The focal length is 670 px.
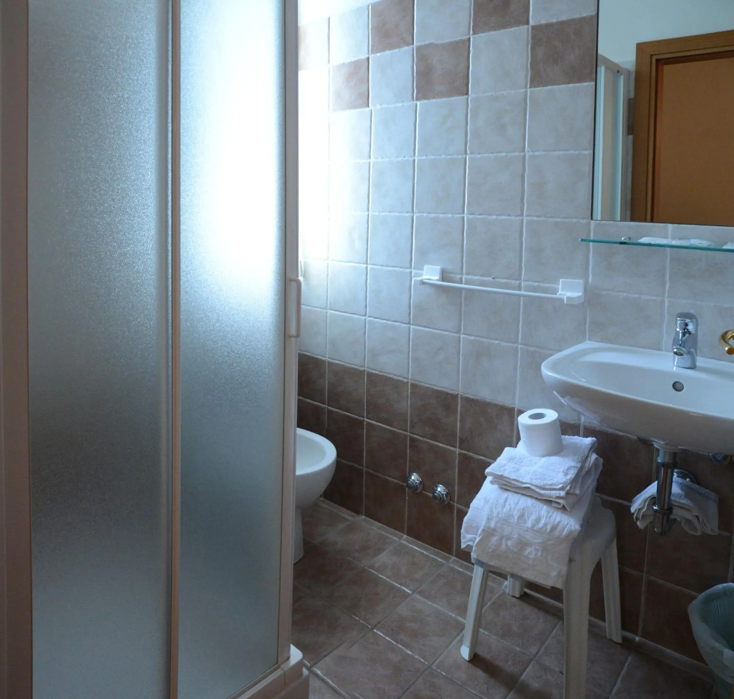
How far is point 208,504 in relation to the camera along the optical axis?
4.26ft

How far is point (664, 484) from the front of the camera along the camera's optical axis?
1.70 metres

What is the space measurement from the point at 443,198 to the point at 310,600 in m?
1.38

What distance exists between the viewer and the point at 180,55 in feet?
3.66

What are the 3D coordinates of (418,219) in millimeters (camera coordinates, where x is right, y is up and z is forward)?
(178, 446, 2312)

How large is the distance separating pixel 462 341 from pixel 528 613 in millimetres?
886

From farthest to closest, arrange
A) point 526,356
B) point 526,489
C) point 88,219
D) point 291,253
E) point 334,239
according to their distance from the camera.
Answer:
point 334,239 → point 526,356 → point 526,489 → point 291,253 → point 88,219

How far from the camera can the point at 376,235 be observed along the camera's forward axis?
8.05 feet

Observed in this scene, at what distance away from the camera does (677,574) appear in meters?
1.91

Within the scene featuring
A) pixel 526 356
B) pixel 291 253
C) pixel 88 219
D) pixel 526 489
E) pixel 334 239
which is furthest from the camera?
pixel 334 239

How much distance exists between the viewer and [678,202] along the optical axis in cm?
177

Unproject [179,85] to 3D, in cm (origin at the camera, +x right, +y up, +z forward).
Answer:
(-31, 44, 113)

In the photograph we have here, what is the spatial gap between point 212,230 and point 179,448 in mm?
399

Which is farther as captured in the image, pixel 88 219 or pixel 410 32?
pixel 410 32

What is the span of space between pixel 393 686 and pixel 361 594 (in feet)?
1.40

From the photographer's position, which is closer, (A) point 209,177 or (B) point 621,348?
(A) point 209,177

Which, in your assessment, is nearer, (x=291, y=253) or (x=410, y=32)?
(x=291, y=253)

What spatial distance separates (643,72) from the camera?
1.79m

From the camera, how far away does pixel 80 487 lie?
3.59 feet

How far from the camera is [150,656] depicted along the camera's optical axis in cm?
125

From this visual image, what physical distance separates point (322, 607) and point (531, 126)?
5.30ft

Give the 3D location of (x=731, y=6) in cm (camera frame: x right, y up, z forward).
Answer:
(88, 83, 163)

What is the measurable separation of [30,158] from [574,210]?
147 centimetres
